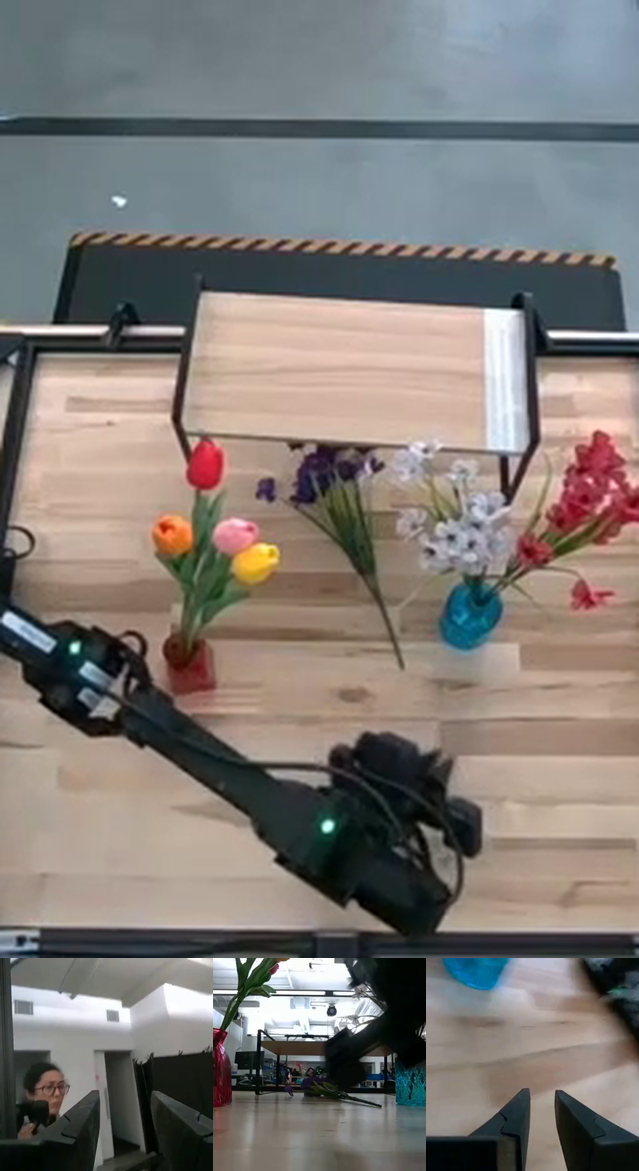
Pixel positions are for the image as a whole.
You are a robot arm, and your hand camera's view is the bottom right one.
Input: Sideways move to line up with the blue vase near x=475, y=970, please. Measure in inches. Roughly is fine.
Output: 2 in left, more or less.
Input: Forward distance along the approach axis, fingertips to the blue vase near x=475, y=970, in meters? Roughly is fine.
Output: 0.10 m or so.
